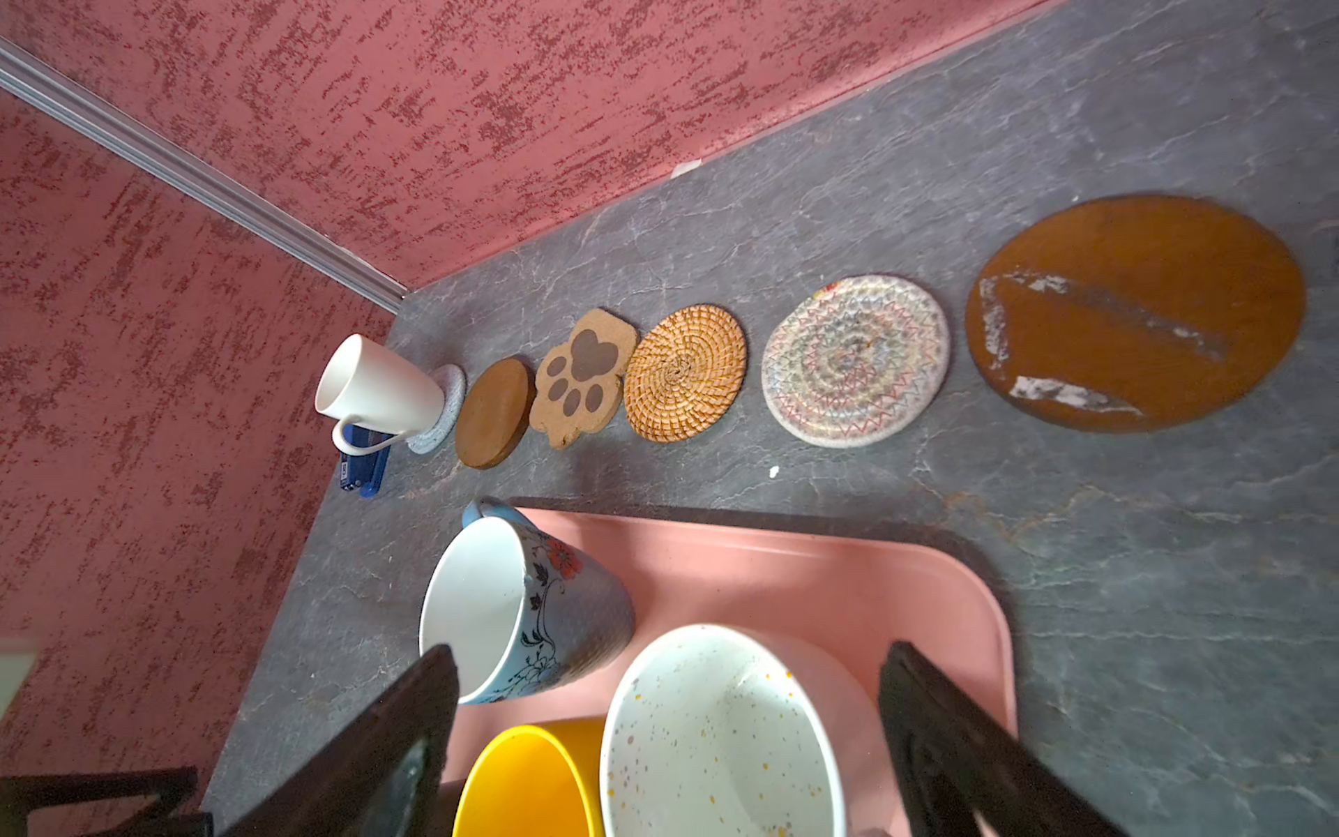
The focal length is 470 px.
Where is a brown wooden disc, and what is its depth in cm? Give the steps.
Pixel: (496, 413)
Opposite edges: (477, 469), (514, 356)
Size in pixels = √((514 - 477)² + (469 - 356)²) = 119 px
Actual size ≈ 11.1 cm
Distance from the camera = focal length · actual size / size in pixels = 470 · 11.1 / 119 = 43.8 cm
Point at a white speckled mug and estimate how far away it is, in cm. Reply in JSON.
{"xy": [724, 724], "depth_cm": 23.5}
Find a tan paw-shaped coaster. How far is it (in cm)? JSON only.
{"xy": [579, 377], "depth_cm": 41.7}
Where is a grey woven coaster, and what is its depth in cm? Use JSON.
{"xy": [448, 405], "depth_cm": 53.3}
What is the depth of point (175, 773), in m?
0.265
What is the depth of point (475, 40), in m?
0.402
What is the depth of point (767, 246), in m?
0.356
